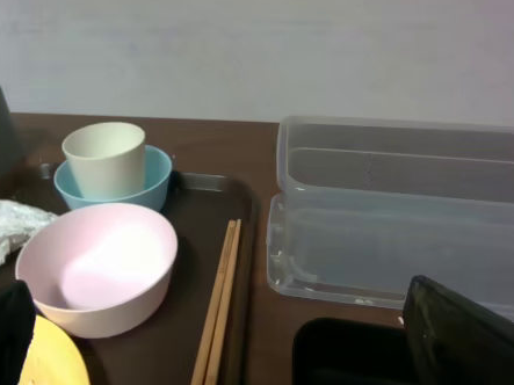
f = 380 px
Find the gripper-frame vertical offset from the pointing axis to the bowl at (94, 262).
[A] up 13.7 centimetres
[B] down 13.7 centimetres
B
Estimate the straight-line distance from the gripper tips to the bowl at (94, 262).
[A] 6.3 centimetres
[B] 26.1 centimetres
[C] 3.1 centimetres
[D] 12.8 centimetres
B
